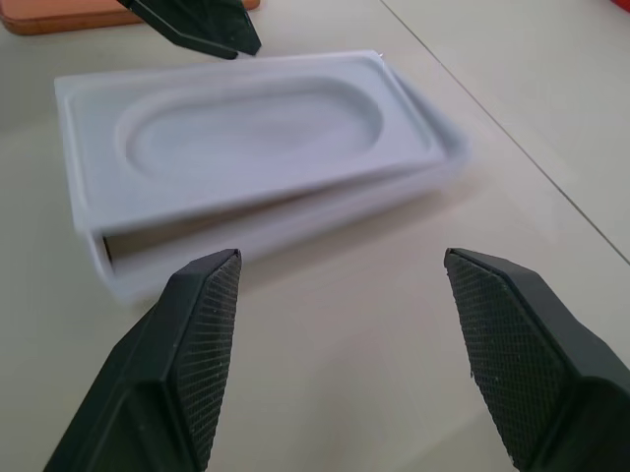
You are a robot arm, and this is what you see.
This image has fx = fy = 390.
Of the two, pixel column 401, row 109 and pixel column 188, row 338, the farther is pixel column 401, row 109.
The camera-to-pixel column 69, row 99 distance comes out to 18.3 centimeters.
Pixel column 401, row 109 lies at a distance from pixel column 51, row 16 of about 22.3 centimeters.
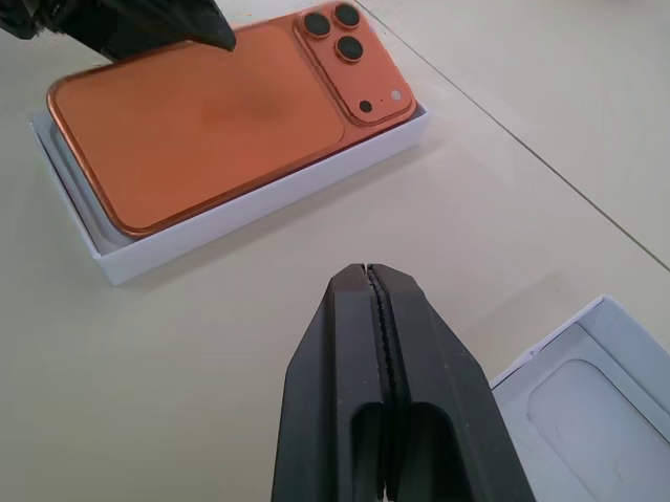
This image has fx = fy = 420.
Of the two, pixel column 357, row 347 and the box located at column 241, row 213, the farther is the box located at column 241, row 213.
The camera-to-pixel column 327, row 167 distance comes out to 20.5 centimeters.
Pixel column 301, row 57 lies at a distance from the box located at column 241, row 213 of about 8.7 centimeters.
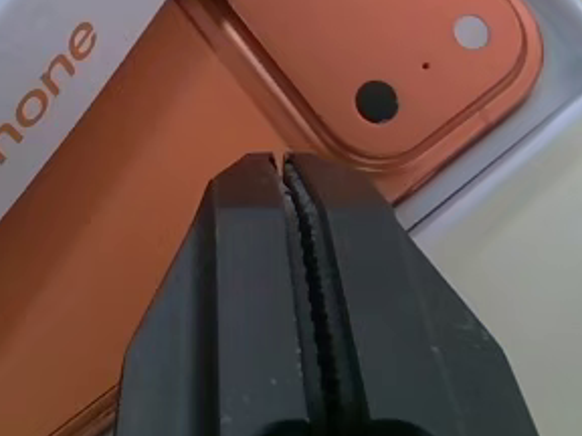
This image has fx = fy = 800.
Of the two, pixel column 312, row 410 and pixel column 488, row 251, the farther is pixel column 488, row 251.
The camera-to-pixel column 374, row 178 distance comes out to 12.1 centimeters.
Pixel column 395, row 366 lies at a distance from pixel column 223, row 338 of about 1.3 centimeters.
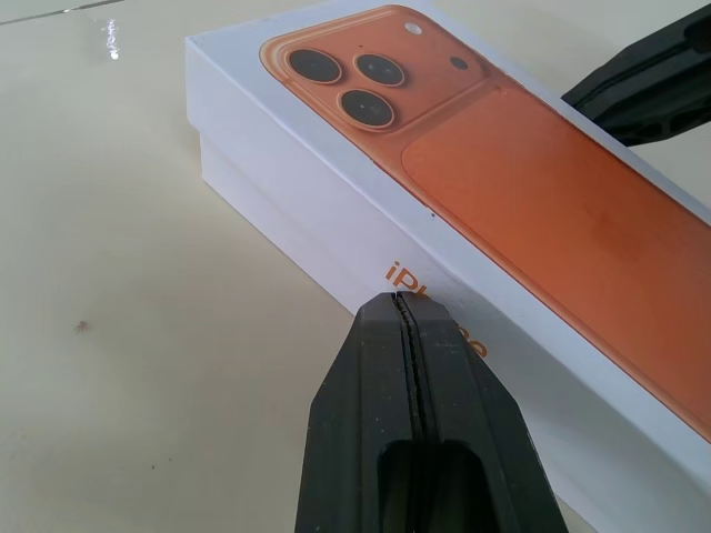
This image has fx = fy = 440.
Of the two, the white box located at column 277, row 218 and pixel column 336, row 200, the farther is the white box located at column 277, row 218.
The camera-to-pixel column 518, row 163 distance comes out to 11.6 centimeters.
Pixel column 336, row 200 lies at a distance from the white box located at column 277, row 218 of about 3.2 centimeters.
